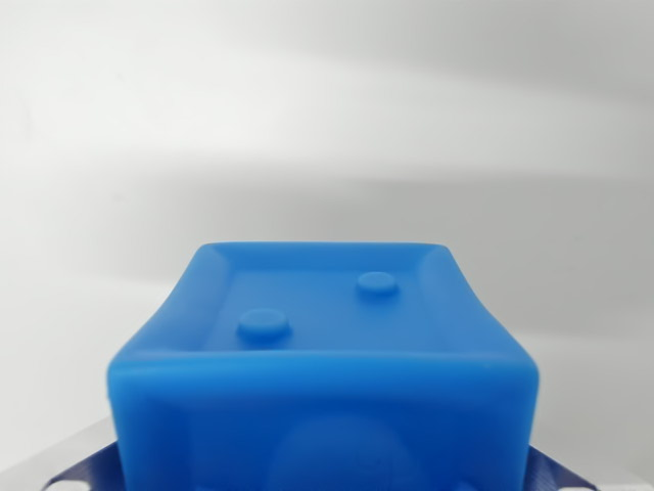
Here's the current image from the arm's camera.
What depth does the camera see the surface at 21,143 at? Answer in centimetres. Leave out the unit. 16.8
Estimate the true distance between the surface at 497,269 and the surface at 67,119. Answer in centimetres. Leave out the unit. 14.9
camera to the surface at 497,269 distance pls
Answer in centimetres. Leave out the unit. 17.9
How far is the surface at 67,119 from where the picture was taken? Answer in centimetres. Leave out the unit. 16.6
